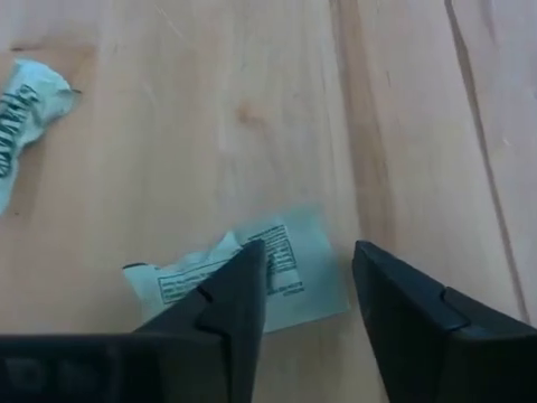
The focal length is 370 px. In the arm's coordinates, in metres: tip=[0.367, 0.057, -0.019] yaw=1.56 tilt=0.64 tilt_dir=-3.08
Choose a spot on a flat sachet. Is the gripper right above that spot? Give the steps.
Flat sachet: at (292, 269)
Spot straight below the gripper: (317, 260)
Offset right in the picture ~ -0.007 m
Offset up in the picture ~ -0.002 m
Picture right, in the arm's axes = (cos(yaw), sin(yaw)) = (cos(1.56), sin(1.56)) = (0.011, 1.000)
Picture up, in the arm's axes = (-sin(yaw), cos(yaw)) = (-1.000, 0.011)
Move = offset right * picture right + offset up * picture up = -0.007 * (0.011, 1.000) + (-0.002) * (-1.000, 0.011) = (0.002, -0.007) m
Goal = tip + move = (0.367, 0.057) + (0.002, -0.007) = (0.369, 0.050) m
Distance to move = sqrt(0.002**2 + (-0.007)**2) = 0.007 m
Lined up (within 0.02 m)? 0.007 < 0.02, so yes
